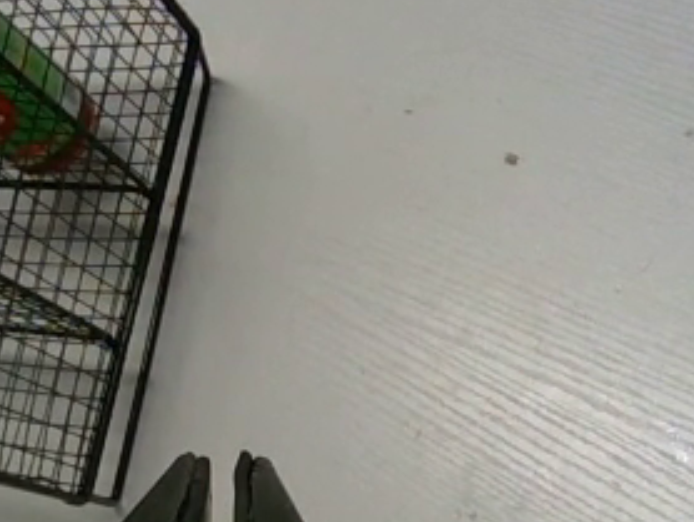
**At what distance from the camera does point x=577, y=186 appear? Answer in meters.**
The depth is 0.433 meters.

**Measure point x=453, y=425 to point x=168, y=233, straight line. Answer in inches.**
I'd say 6.9 inches.

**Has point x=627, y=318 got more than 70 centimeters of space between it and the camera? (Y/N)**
N

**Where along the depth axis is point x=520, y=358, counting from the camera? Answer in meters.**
Its depth is about 0.413 meters.

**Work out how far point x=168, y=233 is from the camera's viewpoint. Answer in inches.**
Roughly 19.3 inches.

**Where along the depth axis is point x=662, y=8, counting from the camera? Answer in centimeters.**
45.1 centimeters.

